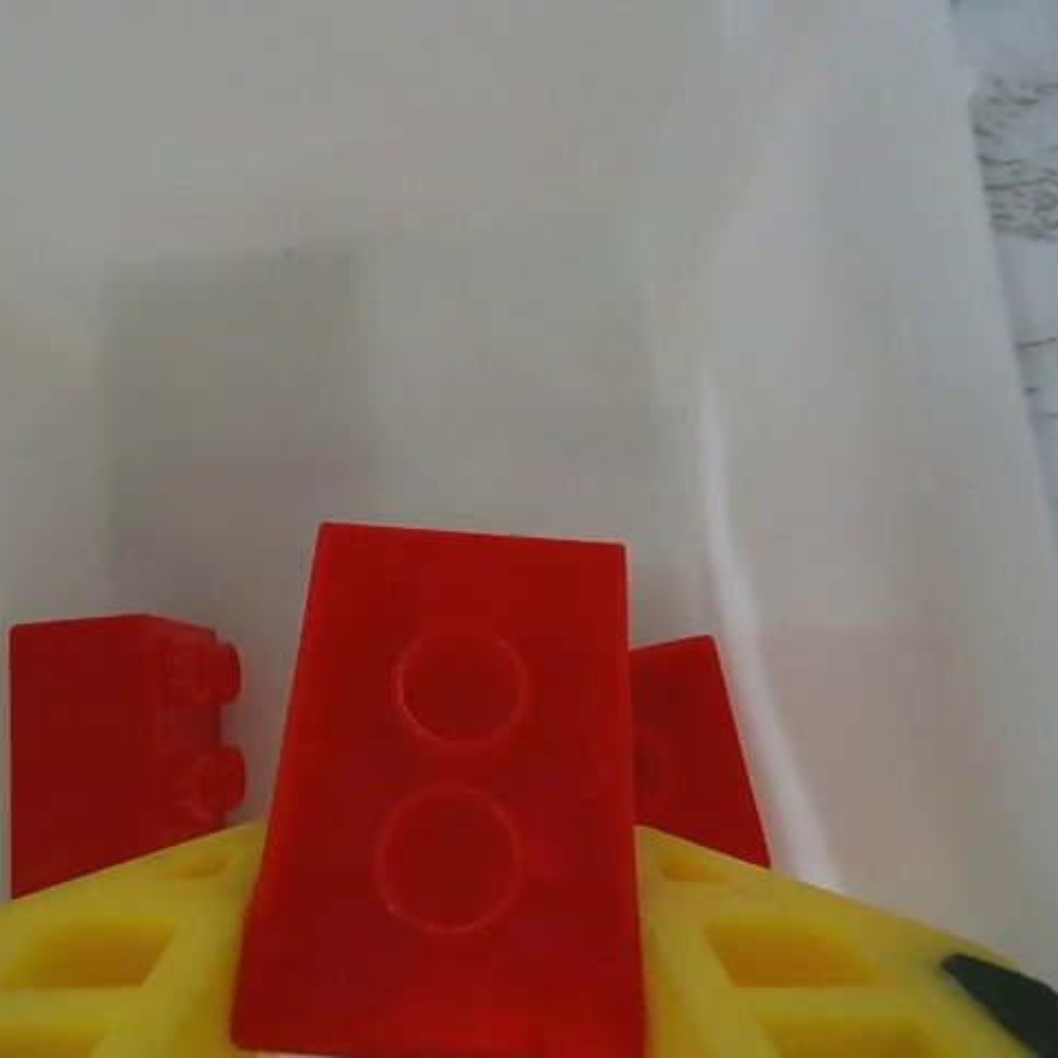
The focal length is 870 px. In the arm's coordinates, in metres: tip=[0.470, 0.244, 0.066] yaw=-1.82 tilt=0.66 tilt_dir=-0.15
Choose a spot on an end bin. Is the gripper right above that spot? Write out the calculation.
End bin: pixel (397, 265)
Spot straight below the gripper: (443, 871)
Error right in the picture ≈ -0.012 m
Error up in the picture ≈ 0.096 m
Picture right, in the arm's axes = (cos(yaw), sin(yaw)) = (cos(-1.82), sin(-1.82)) = (-0.247, -0.969)
Picture up, in the arm's axes = (-sin(yaw), cos(yaw)) = (0.969, -0.247)
Move = error right × picture right + error up × picture up = -0.012 × (-0.247, -0.969) + 0.096 × (0.969, -0.247) = (0.096, -0.012) m
New position = tip + move = (0.470, 0.244) + (0.096, -0.012) = (0.566, 0.232) m
Length of the move = √(0.096² + (-0.012)²) = 0.097 m
Lined up (within 0.02 m)? 0.097 ≥ 0.02, so no
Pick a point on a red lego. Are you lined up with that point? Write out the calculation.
Red lego: pixel (444, 796)
Spot straight below the gripper: (443, 871)
Error right in the picture ≈ 0.001 m
Error up in the picture ≈ 0.008 m
Picture right, in the arm's axes = (cos(yaw), sin(yaw)) = (cos(-1.82), sin(-1.82)) = (-0.247, -0.969)
Picture up, in the arm's axes = (-sin(yaw), cos(yaw)) = (0.969, -0.247)
Move = error right × picture right + error up × picture up = 0.001 × (-0.247, -0.969) + 0.008 × (0.969, -0.247) = (0.008, -0.003) m
New position = tip + move = (0.470, 0.244) + (0.008, -0.003) = (0.478, 0.241) m
Length of the move = √(0.008² + (-0.003)²) = 0.009 m
Lined up (within 0.02 m)? 0.009 < 0.02, so yes
